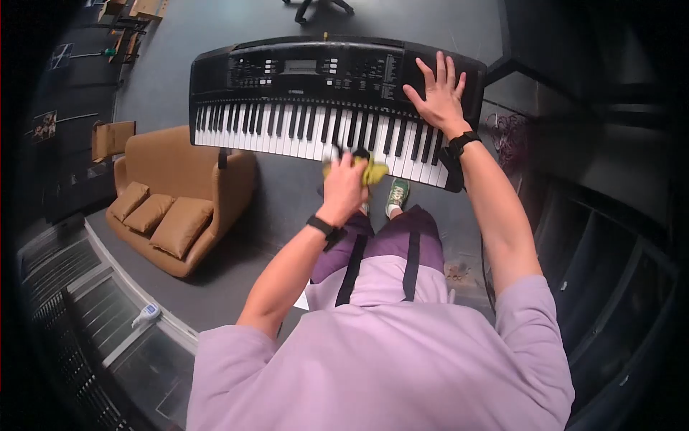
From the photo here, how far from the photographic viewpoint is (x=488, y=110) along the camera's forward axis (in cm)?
120.0

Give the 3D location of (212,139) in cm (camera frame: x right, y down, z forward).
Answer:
(-46.9, -24.9, 61.4)

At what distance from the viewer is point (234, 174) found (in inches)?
51.63

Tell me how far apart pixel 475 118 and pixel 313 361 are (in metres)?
0.55

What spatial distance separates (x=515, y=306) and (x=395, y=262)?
0.34 metres

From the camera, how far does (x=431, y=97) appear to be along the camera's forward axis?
0.40 m

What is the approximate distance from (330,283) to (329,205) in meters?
0.21

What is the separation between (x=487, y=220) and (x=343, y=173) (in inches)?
11.82

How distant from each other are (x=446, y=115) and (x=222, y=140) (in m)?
0.65

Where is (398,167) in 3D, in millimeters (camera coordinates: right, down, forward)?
(120, -111, 528)

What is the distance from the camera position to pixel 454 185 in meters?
0.51

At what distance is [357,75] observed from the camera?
1.470 feet

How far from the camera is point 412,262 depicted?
0.52m

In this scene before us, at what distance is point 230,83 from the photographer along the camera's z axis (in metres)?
0.52

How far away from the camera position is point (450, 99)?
38.8cm

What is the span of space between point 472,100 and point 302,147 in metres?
0.44

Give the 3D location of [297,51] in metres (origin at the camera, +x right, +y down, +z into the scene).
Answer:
(-0.135, -0.412, 0.442)

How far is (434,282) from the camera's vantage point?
0.48m
